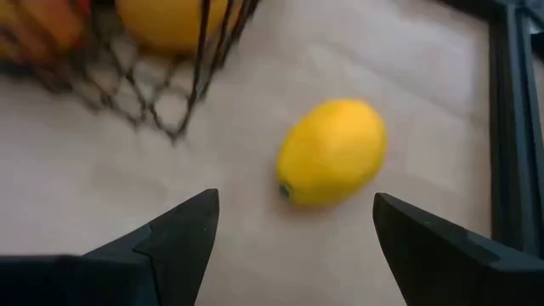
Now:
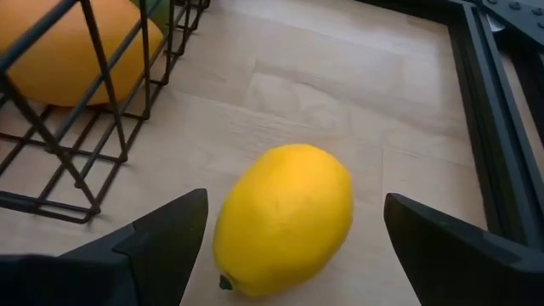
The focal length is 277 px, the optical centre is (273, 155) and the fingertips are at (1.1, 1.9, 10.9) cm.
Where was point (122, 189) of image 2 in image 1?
[199, 123]
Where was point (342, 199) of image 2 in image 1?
[380, 143]
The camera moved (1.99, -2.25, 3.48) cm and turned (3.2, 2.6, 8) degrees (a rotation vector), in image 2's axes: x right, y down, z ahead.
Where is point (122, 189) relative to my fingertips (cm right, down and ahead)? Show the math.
Match in image 1: (199, 123)
Lens distortion: small
With the camera's turn undone = (199, 123) rotated by (-3.2, -2.6, -8) degrees = (183, 150)
Shift in x = 183 - 122 = 61 px
Pixels from centre = 183 - 273 = -90 px
Depth = (focal length × move right - pixels from centre × move ahead) / shift = (277 × 1.99 - (-90) × 3.48) / 61 = (551.23 - (-313.2)) / 61 = 864.43 / 61 = 14.2 cm
Right of the camera = (x - centre x) × depth / focal length = (122 - 273) × 14.2 / 277 = -7.7 cm
Down from the camera = (y - centre y) × depth / focal length = (189 - 155) × 14.2 / 277 = 1.7 cm
From the fingertips = (right, down, depth) - fingertips = (-7.7, 1.7, 14.2) - (1.1, 1.9, 10.9) = (-8.8, -0.2, 3.3) cm
Between the fingers? no
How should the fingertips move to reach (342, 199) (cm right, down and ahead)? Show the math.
Match in image 1: (380, 143)
Lens distortion: small
With the camera's turn undone = (380, 143) rotated by (-3.2, -2.6, -8) degrees = (364, 145)
Shift in y = 145 - 199 = -54 px
Pixels from centre = 145 - 155 = -10 px
Depth = (focal length × move down - pixels from centre × move ahead) / shift = (277 × (-2.25) - (-10) × 3.48) / (-54) = (-623.25 - (-34.8)) / (-54) = -588.45 / (-54) = 10.9 cm
Right of the camera = (x - centre x) × depth / focal length = (342 - 273) × 10.9 / 277 = 2.7 cm
Down from the camera = (y - centre y) × depth / focal length = (199 - 155) × 10.9 / 277 = 1.7 cm
From the fingertips = (right, down, depth) - fingertips = (2.7, 1.7, 10.9) - (1.1, 1.9, 10.9) = (1.6, -0.2, 0.0) cm
Between the fingers? yes
